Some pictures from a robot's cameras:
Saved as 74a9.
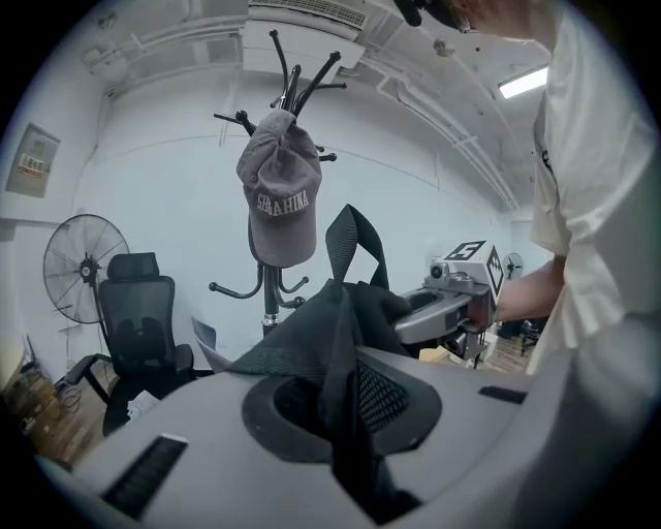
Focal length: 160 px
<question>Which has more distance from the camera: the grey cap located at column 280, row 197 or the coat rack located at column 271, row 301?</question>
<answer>the coat rack</answer>
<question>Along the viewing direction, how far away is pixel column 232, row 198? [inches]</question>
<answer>roughly 41.6 inches</answer>
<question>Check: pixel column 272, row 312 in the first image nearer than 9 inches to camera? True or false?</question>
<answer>false</answer>
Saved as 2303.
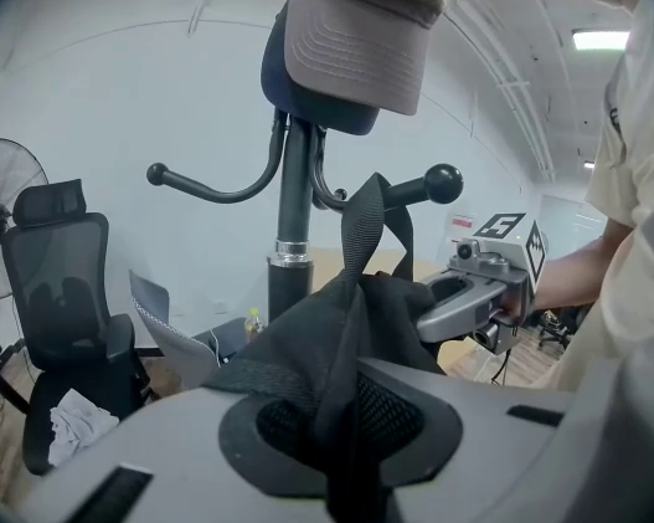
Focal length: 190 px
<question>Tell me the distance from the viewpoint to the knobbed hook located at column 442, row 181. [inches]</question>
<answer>roughly 3.1 inches</answer>
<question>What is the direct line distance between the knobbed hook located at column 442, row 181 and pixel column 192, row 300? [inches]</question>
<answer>roughly 52.7 inches</answer>
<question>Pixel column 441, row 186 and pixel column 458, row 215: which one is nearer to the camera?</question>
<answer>pixel column 441, row 186</answer>
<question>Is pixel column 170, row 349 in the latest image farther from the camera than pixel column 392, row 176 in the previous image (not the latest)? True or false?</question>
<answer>false</answer>
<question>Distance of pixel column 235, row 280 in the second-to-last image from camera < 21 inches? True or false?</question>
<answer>false</answer>
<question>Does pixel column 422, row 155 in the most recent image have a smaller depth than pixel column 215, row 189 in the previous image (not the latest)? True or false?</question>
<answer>false</answer>
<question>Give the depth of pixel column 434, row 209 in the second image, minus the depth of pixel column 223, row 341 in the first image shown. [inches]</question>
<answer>19.2 inches</answer>
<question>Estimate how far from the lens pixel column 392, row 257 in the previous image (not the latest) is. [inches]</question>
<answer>roughly 64.3 inches</answer>
